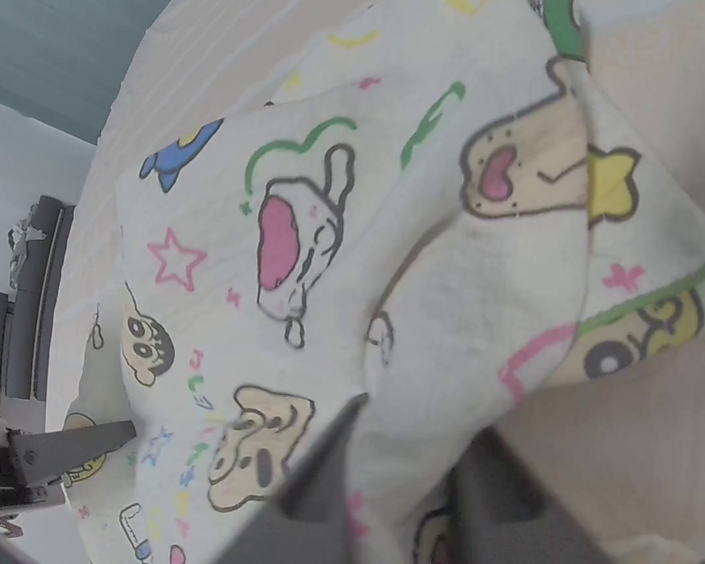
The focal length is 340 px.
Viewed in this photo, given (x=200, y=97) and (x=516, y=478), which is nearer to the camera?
(x=516, y=478)

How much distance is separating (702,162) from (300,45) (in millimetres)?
198

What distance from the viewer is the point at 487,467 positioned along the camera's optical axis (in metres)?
0.085

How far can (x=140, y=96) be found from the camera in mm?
507

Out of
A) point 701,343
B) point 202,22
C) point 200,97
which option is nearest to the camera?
point 701,343

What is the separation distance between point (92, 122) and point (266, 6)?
7.499 feet

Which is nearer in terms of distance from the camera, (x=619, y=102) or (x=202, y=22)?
(x=619, y=102)

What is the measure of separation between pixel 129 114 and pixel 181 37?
187 millimetres

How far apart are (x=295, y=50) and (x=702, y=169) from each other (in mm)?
201

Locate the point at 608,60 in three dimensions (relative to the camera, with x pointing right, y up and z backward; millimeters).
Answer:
(71, 60, -66)

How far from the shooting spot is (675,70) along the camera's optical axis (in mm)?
53

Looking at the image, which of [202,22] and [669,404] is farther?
[202,22]

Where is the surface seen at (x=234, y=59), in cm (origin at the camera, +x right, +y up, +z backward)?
(-10.2, 17.4, -23.4)

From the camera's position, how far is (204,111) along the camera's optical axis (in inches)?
9.63

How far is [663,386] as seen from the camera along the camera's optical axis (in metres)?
0.055

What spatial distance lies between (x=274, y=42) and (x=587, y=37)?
7.68 inches

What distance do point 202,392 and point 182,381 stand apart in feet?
0.053

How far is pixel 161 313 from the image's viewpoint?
0.560ft

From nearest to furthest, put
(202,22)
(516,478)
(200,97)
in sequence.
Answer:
(516,478), (200,97), (202,22)

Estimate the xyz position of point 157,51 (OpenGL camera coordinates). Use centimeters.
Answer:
(-43.2, 45.9, -57.1)

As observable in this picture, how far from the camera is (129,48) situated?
128.2cm

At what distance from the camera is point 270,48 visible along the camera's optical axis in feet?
0.636

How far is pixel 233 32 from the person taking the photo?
0.846 feet
